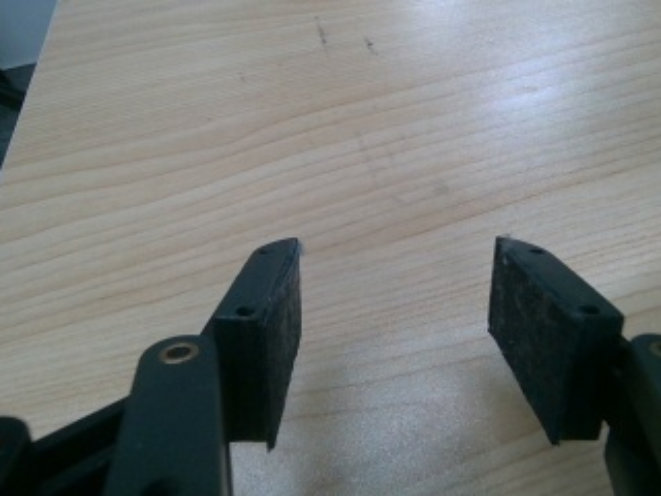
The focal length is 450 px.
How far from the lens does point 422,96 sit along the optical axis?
0.626 feet

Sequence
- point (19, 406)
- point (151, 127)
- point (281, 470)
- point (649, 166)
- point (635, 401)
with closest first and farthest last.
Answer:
1. point (635, 401)
2. point (281, 470)
3. point (19, 406)
4. point (649, 166)
5. point (151, 127)

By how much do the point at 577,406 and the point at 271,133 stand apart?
0.15m

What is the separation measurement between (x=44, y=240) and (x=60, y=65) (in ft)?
0.42

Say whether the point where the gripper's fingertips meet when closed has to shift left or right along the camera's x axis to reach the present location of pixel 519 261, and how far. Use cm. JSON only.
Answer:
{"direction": "right", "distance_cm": 2.2}

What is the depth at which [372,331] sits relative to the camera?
129 mm

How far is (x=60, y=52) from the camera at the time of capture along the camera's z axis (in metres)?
0.25

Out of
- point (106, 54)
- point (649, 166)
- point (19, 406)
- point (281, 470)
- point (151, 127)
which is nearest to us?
point (281, 470)

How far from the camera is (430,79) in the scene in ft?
0.65

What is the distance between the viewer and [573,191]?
150mm

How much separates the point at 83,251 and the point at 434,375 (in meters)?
0.13

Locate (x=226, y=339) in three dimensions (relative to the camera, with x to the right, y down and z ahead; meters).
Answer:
(-0.016, 0.015, 0.072)

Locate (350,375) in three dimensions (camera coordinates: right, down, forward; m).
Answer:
(0.006, 0.035, 0.122)

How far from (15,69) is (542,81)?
1.56 metres

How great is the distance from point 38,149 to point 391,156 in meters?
0.15

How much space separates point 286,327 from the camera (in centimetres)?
8.7

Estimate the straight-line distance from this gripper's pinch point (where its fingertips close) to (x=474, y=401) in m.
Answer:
0.04

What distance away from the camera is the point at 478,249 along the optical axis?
141 mm

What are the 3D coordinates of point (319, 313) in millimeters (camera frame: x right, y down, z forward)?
(-3, 19, 135)

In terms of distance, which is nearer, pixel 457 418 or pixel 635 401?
pixel 635 401

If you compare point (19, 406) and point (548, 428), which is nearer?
point (548, 428)

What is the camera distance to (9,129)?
1.27 metres

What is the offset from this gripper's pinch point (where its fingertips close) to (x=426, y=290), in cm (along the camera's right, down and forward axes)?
(1.4, 0.5, 2.1)

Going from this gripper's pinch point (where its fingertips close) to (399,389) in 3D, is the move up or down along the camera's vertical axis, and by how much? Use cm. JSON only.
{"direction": "down", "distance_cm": 3.0}

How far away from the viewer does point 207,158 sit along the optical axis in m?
0.18

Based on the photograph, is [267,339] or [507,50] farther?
[507,50]

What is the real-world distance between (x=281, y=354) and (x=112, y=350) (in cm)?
7.7
